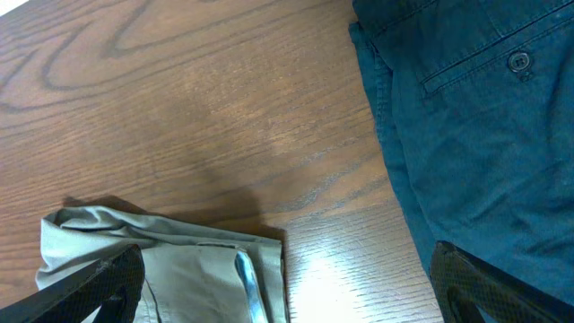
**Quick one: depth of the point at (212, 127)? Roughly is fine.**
310 millimetres.

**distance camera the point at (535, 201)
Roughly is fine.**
224 millimetres.

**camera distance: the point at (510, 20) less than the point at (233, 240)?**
Yes.

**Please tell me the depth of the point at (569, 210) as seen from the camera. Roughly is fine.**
217 millimetres.

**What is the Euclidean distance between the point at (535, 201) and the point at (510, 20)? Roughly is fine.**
140 millimetres.

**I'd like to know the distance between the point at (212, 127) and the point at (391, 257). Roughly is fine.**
220 millimetres.

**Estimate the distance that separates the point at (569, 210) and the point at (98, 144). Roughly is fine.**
462 millimetres.

